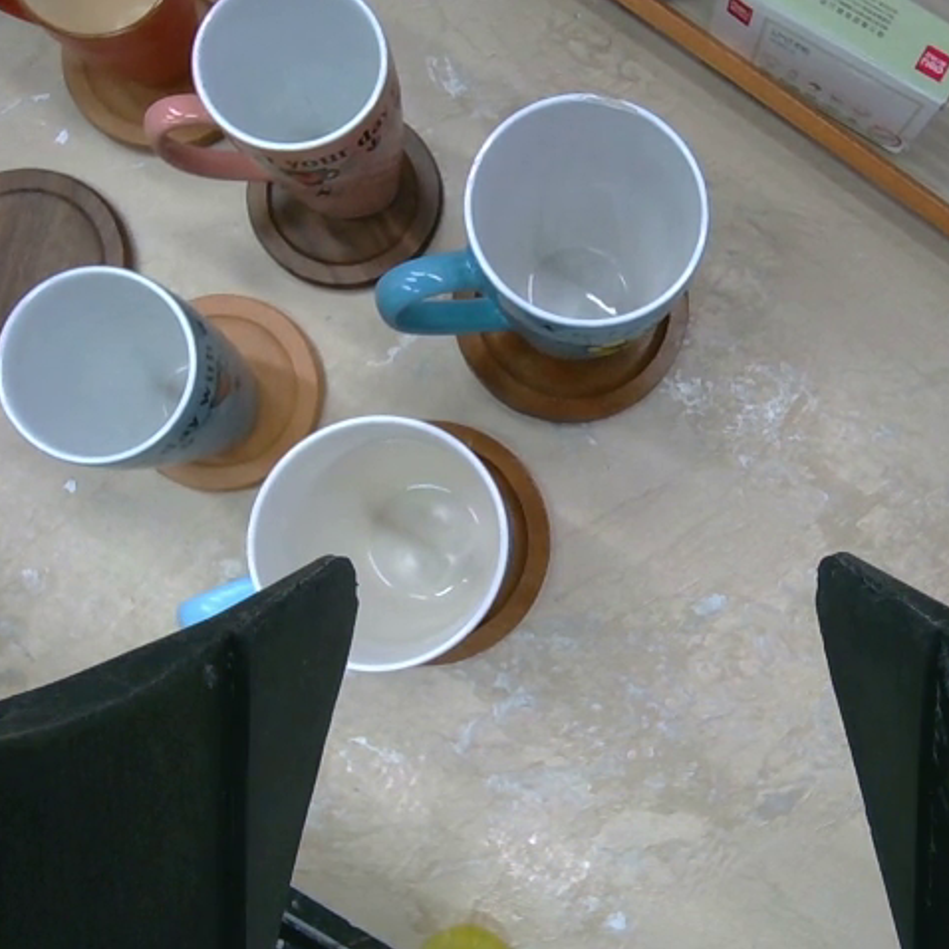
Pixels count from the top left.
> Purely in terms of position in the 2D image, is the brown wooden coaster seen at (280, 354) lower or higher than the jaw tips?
In the 2D image, the brown wooden coaster seen at (280, 354) appears higher than the jaw tips.
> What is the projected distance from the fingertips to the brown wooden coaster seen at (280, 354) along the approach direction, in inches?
Approximately 7.4 inches.
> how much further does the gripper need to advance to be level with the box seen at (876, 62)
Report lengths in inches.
The box seen at (876, 62): 10.4 inches.
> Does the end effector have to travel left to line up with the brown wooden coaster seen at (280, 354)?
Yes
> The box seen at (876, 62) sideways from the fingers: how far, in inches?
I'd say 4.8 inches to the right.
